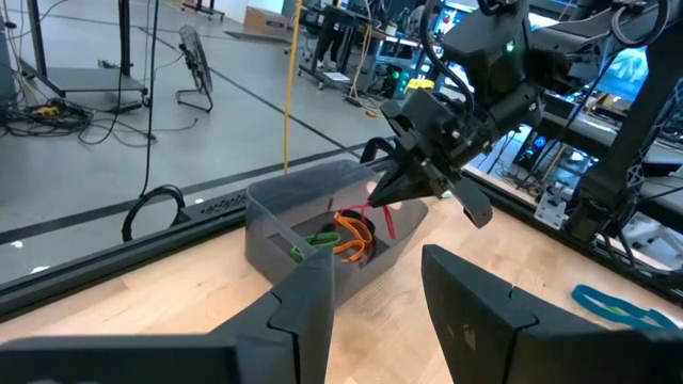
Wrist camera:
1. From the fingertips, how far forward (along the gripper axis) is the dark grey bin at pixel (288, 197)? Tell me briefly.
29.1cm along the approach axis.
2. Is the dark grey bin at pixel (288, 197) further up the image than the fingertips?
Yes.
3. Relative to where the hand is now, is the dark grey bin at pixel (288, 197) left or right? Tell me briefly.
My answer: left.
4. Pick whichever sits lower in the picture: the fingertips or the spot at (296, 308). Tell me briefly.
The spot at (296, 308) is lower in the picture.
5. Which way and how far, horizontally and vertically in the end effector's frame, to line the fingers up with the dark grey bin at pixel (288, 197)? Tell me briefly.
Shift 7.8cm left and 8.8cm down.
